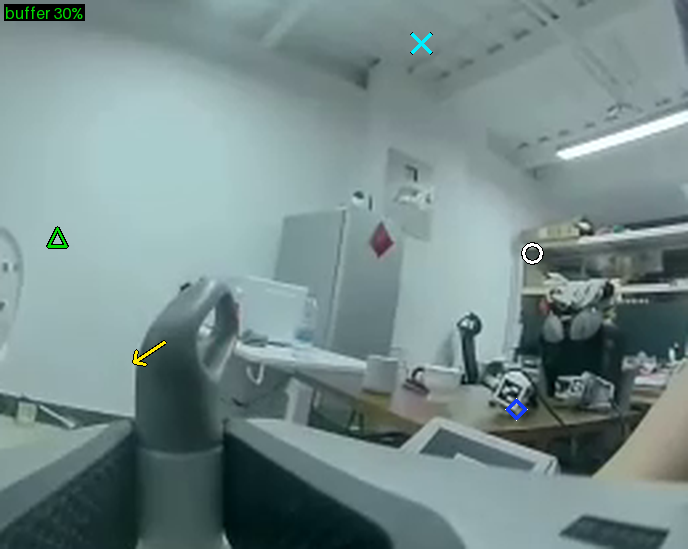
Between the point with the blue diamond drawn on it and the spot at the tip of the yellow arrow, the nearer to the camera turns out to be the point with the blue diamond drawn on it.
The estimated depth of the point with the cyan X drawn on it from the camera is 2.87 m.
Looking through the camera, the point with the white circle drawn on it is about 4.28 m away.
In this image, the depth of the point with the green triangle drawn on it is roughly 1.77 m.
